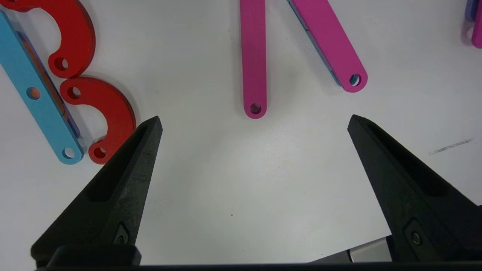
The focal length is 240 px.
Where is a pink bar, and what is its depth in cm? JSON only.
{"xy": [251, 79], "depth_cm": 18.7}
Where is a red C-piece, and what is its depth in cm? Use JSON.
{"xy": [99, 95], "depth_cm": 18.8}
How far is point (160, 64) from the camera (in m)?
0.189
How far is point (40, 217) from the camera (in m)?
0.223
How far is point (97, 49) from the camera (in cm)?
18.5
